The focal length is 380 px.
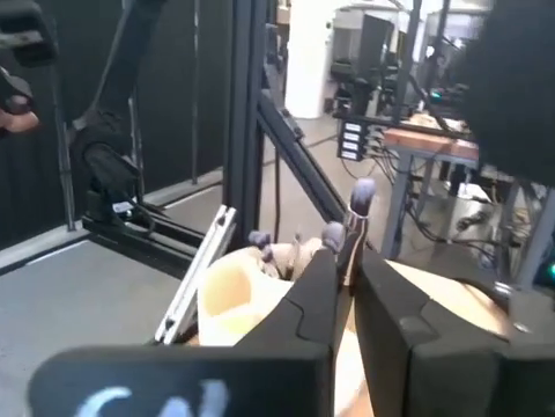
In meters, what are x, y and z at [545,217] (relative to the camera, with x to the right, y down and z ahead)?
(0.965, 0.032, 1.278)

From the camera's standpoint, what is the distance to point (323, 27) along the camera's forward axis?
10.357ft

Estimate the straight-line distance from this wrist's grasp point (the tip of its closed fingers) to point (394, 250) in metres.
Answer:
1.630

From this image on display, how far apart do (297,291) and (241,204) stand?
12.66 inches

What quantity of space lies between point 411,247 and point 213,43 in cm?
197.8

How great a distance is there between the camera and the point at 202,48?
267.6 centimetres

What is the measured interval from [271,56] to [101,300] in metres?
1.504

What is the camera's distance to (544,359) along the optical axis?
0.106 ft

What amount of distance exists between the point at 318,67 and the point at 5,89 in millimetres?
3247

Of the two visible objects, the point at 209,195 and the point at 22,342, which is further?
the point at 209,195

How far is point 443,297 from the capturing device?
1.560 feet

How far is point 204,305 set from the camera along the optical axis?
28.9 cm

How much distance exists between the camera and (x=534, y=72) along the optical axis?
0.100 metres

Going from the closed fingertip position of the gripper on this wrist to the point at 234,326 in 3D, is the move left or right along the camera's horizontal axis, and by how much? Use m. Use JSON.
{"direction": "left", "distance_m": 0.048}

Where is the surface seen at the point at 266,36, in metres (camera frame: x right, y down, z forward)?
(-0.009, -0.148, 0.323)

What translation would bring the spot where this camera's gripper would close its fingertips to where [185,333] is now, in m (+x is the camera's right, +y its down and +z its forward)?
(-0.109, 0.104, 0.269)

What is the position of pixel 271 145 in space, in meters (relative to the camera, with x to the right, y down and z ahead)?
(-0.005, -0.059, 0.355)

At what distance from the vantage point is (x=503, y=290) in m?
0.469

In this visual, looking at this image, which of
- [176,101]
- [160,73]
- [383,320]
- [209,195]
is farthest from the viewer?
[209,195]

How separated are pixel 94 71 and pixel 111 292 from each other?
1212mm

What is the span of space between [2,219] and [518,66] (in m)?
2.127

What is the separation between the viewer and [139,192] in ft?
1.777

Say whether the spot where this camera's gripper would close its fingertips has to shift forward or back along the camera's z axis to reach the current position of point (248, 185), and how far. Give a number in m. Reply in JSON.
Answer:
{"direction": "forward", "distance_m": 0.275}

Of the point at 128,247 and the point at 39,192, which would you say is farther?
the point at 39,192

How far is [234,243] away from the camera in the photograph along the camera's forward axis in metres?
0.408

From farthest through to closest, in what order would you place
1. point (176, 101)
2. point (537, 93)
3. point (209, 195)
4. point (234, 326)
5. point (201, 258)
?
point (209, 195)
point (176, 101)
point (201, 258)
point (234, 326)
point (537, 93)

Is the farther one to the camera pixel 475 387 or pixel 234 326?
pixel 234 326
